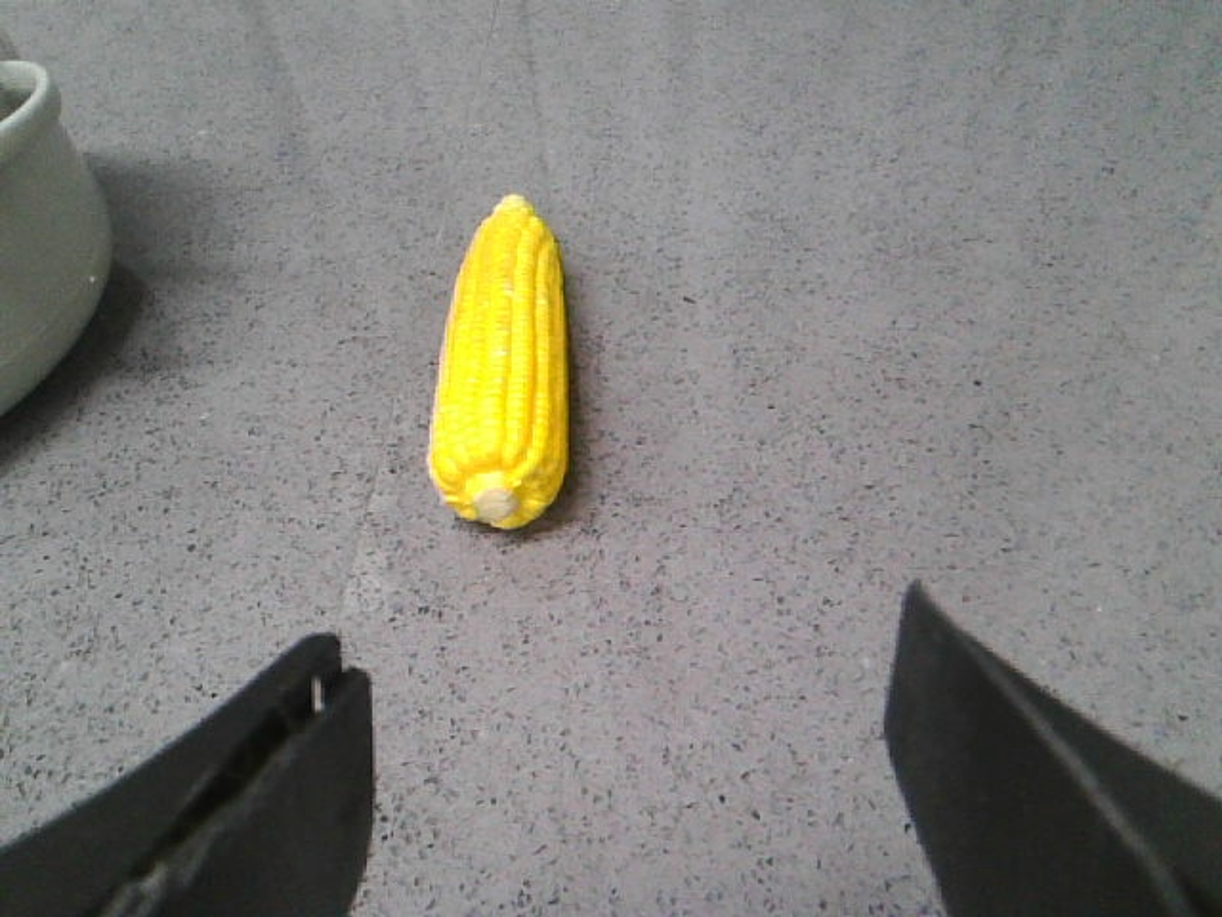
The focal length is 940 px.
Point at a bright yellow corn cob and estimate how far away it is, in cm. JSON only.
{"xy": [499, 444], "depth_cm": 31.3}
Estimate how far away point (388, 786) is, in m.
0.28
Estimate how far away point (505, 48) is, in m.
0.60
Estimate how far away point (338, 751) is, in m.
0.10
